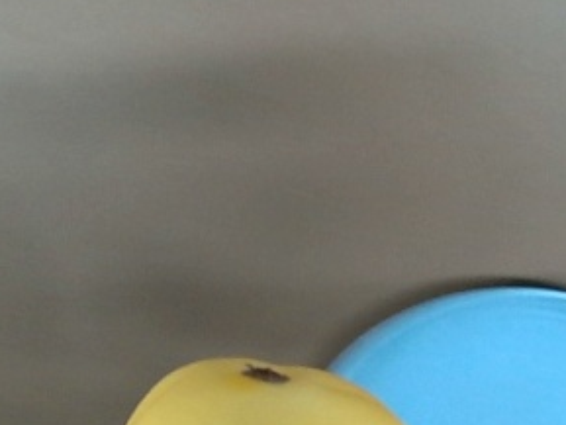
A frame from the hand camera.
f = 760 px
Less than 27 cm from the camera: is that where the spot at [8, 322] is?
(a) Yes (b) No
(b) No
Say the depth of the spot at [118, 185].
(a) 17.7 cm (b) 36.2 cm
(b) 36.2 cm
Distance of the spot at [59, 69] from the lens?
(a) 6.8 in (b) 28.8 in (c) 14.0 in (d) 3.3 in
(c) 14.0 in
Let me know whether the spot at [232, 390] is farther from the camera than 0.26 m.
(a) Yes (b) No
(b) No
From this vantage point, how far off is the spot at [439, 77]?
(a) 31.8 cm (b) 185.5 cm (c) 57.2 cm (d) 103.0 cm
(a) 31.8 cm
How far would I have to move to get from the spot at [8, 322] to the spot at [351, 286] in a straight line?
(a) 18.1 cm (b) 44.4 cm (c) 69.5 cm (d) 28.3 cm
(a) 18.1 cm
